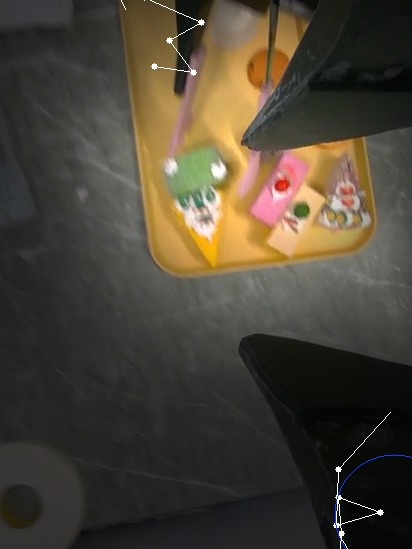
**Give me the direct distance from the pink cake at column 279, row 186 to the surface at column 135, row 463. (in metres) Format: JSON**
{"answer_m": 0.304}

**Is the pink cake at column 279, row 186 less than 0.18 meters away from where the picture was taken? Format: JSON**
{"answer": false}

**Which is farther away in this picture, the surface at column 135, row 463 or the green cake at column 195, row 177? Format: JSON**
{"answer": "surface at column 135, row 463"}

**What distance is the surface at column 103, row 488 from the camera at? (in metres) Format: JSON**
{"answer_m": 0.448}

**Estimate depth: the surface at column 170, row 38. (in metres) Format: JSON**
{"answer_m": 0.413}

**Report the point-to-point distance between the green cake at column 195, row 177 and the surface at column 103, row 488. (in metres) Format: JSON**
{"answer_m": 0.318}

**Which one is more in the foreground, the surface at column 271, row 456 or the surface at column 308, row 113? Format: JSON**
{"answer": "surface at column 308, row 113"}

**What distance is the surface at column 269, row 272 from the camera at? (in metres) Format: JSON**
{"answer_m": 0.434}

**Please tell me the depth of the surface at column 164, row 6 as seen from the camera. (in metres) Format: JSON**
{"answer_m": 0.411}

